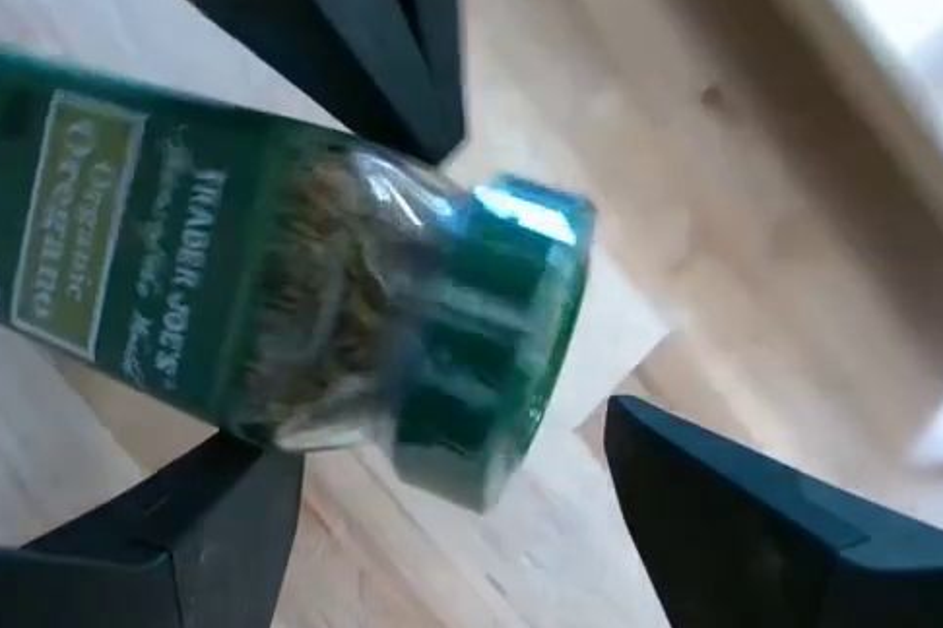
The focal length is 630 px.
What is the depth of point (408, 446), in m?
0.078
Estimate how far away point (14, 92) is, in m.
0.079
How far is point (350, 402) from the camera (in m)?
0.077
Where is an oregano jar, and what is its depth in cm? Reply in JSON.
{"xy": [255, 293], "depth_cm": 7.3}
